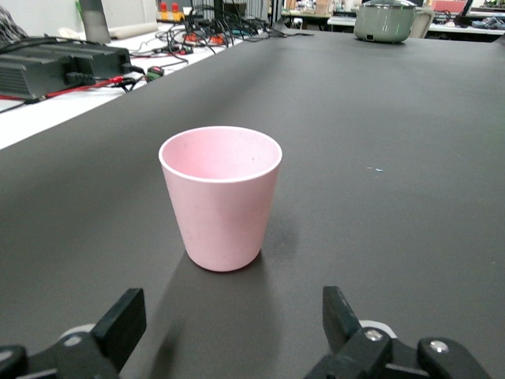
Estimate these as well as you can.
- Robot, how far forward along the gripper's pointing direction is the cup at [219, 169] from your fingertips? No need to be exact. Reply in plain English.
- The fingertips would draw even with the cup at [219, 169] after a forward move of 73 mm.
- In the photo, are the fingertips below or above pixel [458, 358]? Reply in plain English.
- The fingertips appear above pixel [458, 358] in the photo.
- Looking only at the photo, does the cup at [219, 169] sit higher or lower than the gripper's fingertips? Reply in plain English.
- In the photo, the cup at [219, 169] appears higher than the gripper's fingertips.
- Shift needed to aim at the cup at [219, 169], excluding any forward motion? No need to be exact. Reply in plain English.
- Relative to where the gripper currently aims, the cup at [219, 169] lies 16 mm left and 74 mm up.
